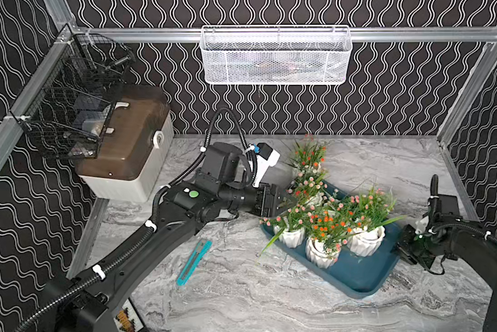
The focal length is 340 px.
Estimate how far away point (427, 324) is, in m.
0.836
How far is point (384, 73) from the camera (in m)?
1.071
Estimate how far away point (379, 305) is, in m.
0.863
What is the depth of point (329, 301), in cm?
86.7
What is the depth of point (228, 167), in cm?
61.4
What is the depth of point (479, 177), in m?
1.071
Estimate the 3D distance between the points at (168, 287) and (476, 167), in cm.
99.3
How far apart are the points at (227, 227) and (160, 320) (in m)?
0.299
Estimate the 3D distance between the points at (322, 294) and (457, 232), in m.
0.378
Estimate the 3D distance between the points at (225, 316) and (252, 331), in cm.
7.7
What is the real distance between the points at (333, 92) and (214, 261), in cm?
65.6
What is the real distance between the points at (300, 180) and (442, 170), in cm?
55.1
